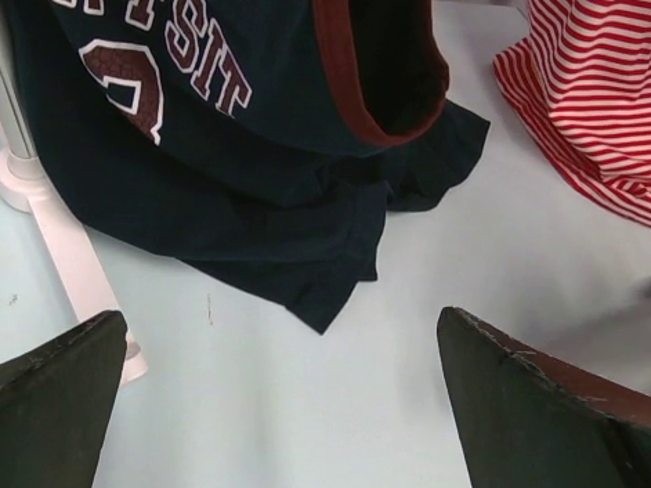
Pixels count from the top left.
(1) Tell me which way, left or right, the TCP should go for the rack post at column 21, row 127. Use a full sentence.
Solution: Measured against the claw, the rack post at column 21, row 127 lies left.
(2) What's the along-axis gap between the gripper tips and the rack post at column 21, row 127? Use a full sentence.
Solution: Depth-wise, along the approach, the rack post at column 21, row 127 lies in front of the fingers by 8.4in.
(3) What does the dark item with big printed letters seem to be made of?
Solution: Soft fabric, like sweatshirt material
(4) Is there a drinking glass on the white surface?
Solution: No, there is no drinking glass in view.
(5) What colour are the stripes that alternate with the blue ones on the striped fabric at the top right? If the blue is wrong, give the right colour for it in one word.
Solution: Red
